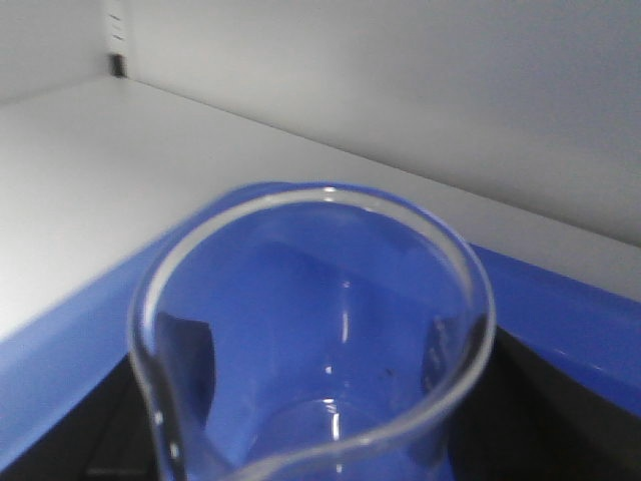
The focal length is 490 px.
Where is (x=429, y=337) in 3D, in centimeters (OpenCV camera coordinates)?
(2.3, 2.4, 10.5)

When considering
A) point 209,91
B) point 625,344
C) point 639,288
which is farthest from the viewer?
point 209,91

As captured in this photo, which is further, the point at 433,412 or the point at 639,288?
the point at 639,288

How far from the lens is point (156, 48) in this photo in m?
0.49

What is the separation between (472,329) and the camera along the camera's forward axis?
95 mm

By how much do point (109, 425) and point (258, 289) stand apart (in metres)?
0.17

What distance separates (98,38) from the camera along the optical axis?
50.6 cm

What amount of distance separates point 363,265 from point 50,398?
0.486ft

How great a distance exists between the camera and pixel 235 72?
17.64 inches

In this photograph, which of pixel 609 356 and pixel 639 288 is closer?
pixel 609 356

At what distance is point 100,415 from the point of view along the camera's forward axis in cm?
7.5

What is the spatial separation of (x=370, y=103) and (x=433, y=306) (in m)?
0.30

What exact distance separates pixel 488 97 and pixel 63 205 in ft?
0.97

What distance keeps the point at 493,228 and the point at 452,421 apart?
26.6 cm

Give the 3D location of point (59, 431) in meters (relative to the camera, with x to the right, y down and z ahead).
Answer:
(-0.037, 0.030, 0.071)

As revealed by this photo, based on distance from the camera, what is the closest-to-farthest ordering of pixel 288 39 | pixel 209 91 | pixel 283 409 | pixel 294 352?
pixel 283 409, pixel 294 352, pixel 288 39, pixel 209 91

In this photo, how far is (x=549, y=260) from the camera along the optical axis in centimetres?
31.1

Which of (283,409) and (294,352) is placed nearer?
(283,409)

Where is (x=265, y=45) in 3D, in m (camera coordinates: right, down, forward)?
(-0.045, -0.149, 0.418)

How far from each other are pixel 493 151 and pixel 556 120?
0.05m

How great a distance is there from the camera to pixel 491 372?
88 millimetres

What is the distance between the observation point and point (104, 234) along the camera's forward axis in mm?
306

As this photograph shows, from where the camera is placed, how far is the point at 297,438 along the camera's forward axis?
4.92 inches
